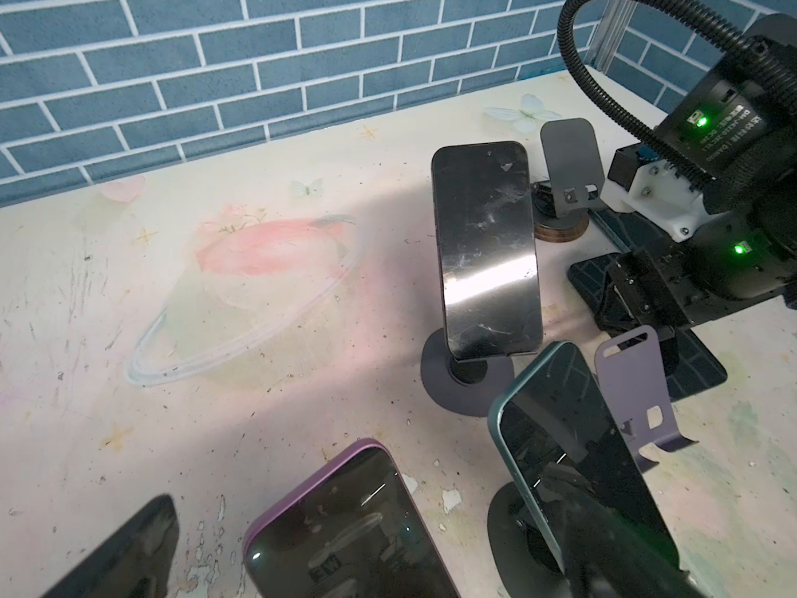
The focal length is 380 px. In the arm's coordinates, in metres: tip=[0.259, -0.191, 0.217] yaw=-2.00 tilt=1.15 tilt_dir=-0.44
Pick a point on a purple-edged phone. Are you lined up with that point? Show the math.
Purple-edged phone: at (339, 542)
Where the gripper would land if lowered straight down: (353, 560)
Gap right in the image ≈ -0.006 m
Gap up in the image ≈ 0.006 m
Image right, in the arm's axes = (cos(yaw), sin(yaw)) = (cos(-2.00), sin(-2.00)) = (-0.416, -0.909)
Image up, in the arm's axes = (-sin(yaw), cos(yaw)) = (0.909, -0.416)
Move = gap right × image right + gap up × image up = -0.006 × (-0.416, -0.909) + 0.006 × (0.909, -0.416) = (0.008, 0.003) m
Target = tip + move = (0.259, -0.191) + (0.008, 0.003) = (0.267, -0.188) m
Length of the move = √(0.008² + 0.003²) = 0.009 m
Lined up (within 0.02 m)? 0.009 < 0.02, so yes
